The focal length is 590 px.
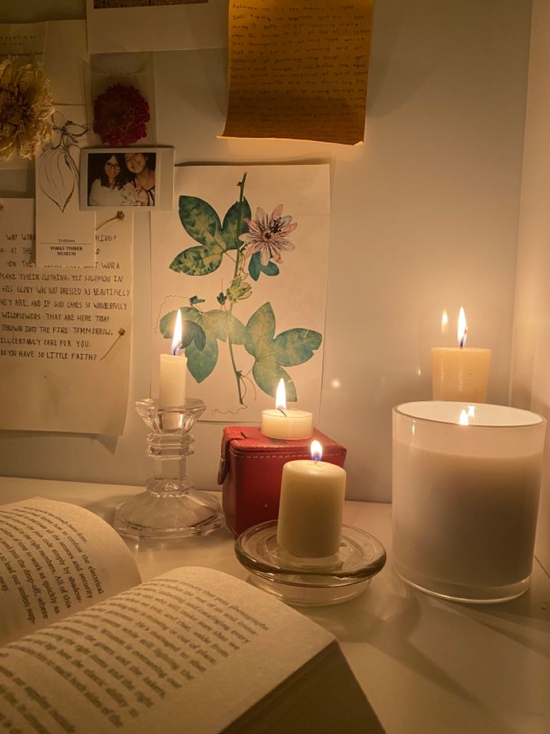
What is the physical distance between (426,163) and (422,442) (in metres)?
0.37

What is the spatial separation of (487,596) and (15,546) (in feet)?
1.25

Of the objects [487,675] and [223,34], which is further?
[223,34]

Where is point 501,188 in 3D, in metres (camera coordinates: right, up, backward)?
(0.26, 0.21, -0.69)

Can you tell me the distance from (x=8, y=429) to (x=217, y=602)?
0.54 meters

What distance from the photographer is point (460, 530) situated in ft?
1.60

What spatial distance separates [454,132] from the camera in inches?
27.4

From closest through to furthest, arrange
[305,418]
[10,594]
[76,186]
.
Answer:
[10,594], [305,418], [76,186]

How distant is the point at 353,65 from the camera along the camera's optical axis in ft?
2.28

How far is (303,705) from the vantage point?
0.31 m

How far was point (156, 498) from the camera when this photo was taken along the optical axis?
2.20 ft

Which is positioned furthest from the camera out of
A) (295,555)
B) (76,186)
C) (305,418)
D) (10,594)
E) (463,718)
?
(76,186)

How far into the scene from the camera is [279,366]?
0.75m

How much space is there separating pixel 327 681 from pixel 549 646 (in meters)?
0.20

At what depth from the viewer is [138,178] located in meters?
0.75

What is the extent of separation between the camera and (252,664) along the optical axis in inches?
12.8

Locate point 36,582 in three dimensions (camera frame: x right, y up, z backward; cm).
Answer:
(-17, -16, -43)

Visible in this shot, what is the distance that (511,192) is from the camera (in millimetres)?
690

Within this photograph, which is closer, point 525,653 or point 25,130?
point 525,653

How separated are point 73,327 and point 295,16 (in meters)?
0.47

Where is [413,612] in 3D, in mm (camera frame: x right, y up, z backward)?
(110, -196, -474)

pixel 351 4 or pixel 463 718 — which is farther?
pixel 351 4

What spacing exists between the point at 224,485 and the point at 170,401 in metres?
0.11
